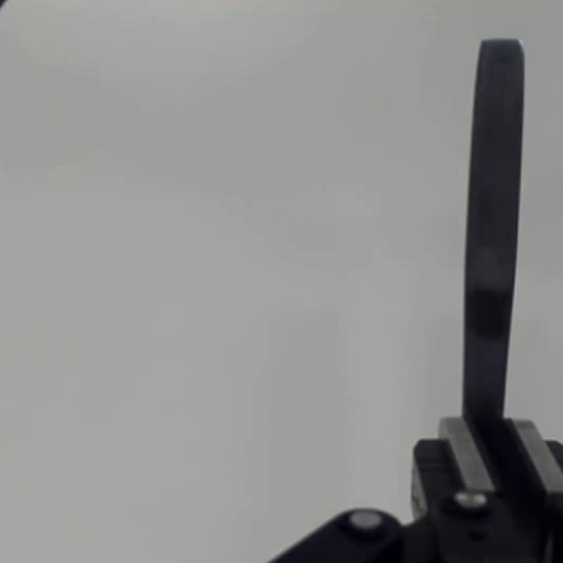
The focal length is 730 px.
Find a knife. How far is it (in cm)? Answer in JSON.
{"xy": [495, 198], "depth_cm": 16.0}
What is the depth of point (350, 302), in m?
0.246
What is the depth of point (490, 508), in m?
0.123
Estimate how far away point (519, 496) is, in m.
0.142
